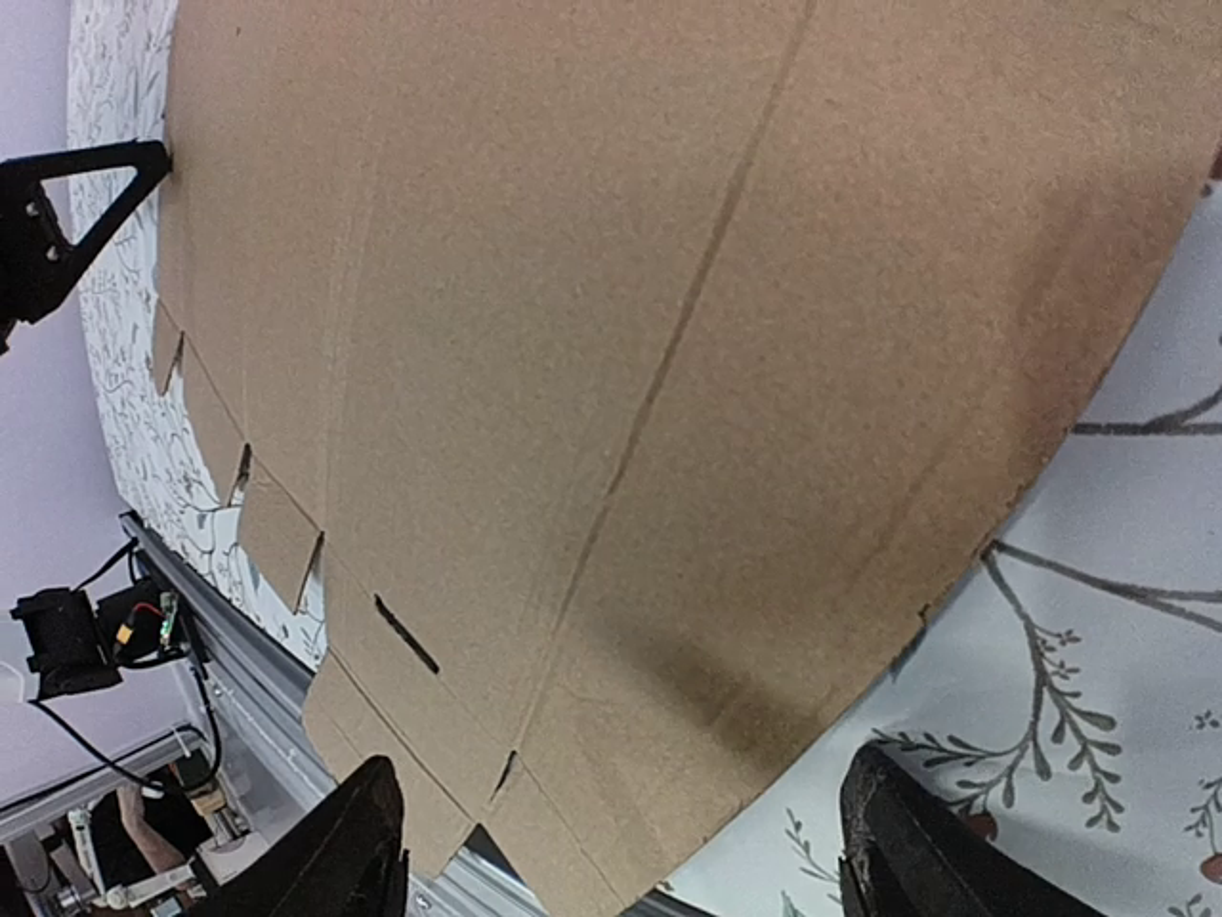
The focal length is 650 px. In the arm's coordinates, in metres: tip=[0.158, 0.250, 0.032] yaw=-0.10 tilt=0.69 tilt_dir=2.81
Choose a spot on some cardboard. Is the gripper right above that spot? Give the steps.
Cardboard: pixel (652, 339)
Where the gripper would land: (695, 723)
Offset right in the image ~ -0.009 m
Offset up in the image ~ 0.065 m
Image right, in the arm's axes = (cos(yaw), sin(yaw)) = (cos(-0.10), sin(-0.10)) = (0.995, -0.100)
Image up, in the arm's axes = (-sin(yaw), cos(yaw)) = (0.100, 0.995)
Move = offset right * image right + offset up * image up = -0.009 * (0.995, -0.100) + 0.065 * (0.100, 0.995) = (-0.002, 0.066) m
New position = tip + move = (0.158, 0.250) + (-0.002, 0.066) = (0.156, 0.316) m
Length of the move = sqrt((-0.002)**2 + 0.066**2) = 0.066 m
Lined up (within 0.02 m)? 0.066 >= 0.02, so no
